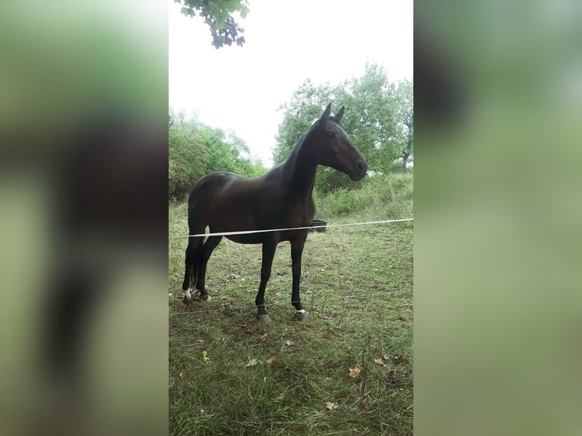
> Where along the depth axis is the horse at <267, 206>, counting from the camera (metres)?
Roughly 4.30 meters.
